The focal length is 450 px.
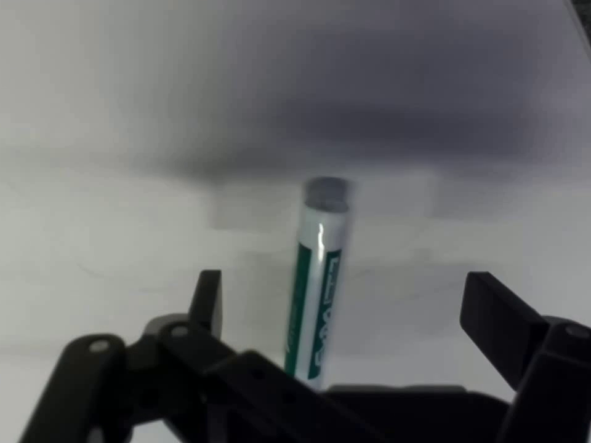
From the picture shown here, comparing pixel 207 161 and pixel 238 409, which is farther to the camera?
pixel 207 161

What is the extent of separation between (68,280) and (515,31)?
8.14 inches

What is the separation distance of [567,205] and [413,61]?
0.100 meters

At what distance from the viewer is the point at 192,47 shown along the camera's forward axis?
162mm

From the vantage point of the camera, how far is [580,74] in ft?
0.624

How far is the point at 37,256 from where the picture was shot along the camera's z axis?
0.600 feet

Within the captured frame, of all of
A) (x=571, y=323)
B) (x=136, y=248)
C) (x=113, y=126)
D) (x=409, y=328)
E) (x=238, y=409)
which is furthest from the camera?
(x=409, y=328)

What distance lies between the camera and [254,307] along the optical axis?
210mm

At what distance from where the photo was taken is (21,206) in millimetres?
174

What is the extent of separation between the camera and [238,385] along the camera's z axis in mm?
87

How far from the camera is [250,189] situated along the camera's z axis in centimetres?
18.7

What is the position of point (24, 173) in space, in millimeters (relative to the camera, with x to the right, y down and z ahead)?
(-106, -19, 169)

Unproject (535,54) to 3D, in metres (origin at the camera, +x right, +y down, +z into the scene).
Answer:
(0.092, -0.065, 0.184)

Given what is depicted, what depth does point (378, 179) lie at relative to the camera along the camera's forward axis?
19.4cm

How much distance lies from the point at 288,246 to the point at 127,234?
0.069m

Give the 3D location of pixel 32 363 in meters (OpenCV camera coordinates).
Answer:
(-0.124, 0.067, 0.203)

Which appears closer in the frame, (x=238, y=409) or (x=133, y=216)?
(x=238, y=409)

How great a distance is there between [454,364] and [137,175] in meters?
0.185

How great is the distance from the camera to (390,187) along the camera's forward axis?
19.7cm

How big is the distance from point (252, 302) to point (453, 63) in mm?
131

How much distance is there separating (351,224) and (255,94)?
0.230 feet

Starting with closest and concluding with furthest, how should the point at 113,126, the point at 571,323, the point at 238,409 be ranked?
the point at 238,409 → the point at 571,323 → the point at 113,126

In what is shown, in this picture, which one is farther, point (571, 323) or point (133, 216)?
point (133, 216)
